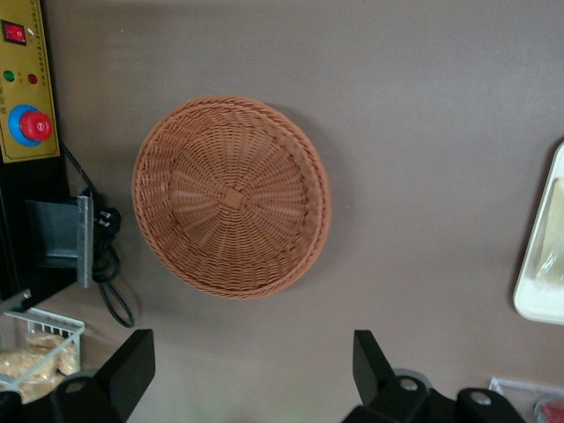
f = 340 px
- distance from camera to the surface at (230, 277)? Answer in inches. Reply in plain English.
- The surface at (230, 277) appears at a camera distance of 21.1 inches.
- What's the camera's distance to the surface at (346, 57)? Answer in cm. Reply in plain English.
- The surface at (346, 57) sits 45.4 centimetres from the camera.
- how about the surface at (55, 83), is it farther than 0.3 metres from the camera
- Yes
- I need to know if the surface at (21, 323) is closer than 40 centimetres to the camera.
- No
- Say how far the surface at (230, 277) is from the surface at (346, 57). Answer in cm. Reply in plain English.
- The surface at (230, 277) and the surface at (346, 57) are 36.0 centimetres apart.
